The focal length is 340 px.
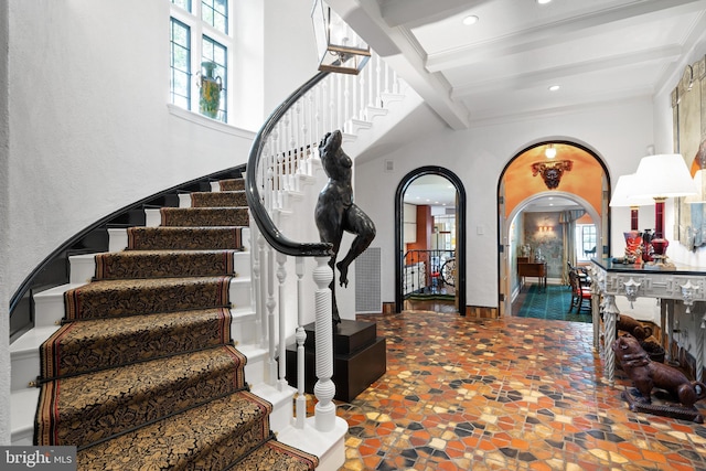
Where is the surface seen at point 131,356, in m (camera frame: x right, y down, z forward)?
(-1.10, 0.60, 1.70)

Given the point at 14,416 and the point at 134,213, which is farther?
the point at 134,213

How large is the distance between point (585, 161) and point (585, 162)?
2 cm

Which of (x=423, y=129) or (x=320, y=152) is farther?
(x=423, y=129)

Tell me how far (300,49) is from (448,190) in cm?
605

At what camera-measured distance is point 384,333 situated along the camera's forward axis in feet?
13.8

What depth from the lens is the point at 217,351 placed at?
1.91 m

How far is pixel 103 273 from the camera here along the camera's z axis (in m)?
2.29

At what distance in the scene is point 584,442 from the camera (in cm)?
195

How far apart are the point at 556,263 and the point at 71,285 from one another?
46.3 ft

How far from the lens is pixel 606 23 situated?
8.38 feet

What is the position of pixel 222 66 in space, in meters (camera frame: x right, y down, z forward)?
(-1.87, -2.42, 4.88)

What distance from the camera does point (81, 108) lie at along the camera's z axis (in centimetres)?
258

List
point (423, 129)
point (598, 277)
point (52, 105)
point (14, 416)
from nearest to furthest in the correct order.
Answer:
1. point (14, 416)
2. point (52, 105)
3. point (598, 277)
4. point (423, 129)

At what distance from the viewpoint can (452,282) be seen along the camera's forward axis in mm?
10875

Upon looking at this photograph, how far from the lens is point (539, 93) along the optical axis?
13.6 feet

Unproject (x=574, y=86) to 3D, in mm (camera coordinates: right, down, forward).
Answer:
(2557, -1722, 3941)

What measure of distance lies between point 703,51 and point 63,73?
15.9ft

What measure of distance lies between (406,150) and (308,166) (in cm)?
253

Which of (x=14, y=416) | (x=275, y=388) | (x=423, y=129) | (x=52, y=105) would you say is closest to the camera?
(x=14, y=416)

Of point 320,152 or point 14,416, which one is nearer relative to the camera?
point 14,416

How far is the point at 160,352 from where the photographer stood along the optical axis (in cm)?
178

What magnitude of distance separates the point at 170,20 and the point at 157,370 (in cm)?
435
